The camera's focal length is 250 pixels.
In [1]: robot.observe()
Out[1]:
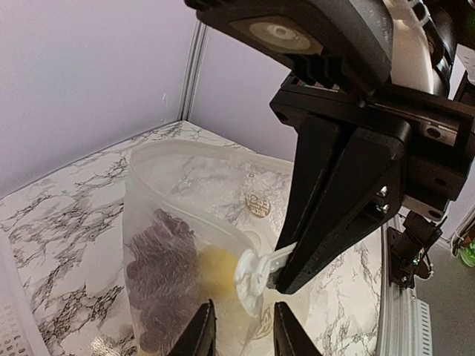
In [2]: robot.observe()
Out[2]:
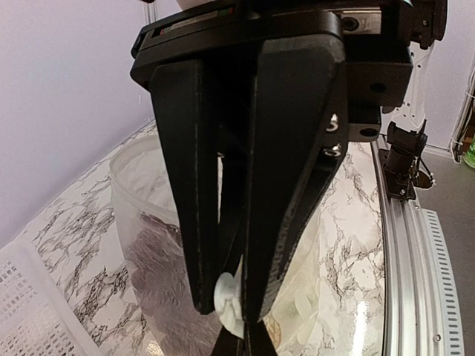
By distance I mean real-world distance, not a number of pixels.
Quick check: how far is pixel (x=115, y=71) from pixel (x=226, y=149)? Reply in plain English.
About 726 mm, straight-line.
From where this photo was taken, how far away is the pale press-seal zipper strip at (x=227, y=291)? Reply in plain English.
Around 72 mm.
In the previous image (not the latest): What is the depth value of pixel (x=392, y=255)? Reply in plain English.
It's roughly 486 mm from the lens.
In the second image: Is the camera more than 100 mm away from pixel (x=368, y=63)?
No
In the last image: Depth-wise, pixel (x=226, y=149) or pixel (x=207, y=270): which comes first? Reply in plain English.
Should be pixel (x=207, y=270).
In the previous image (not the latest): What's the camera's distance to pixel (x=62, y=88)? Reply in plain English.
403 mm or so.
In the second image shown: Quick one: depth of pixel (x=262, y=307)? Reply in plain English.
Looks like 67 mm.
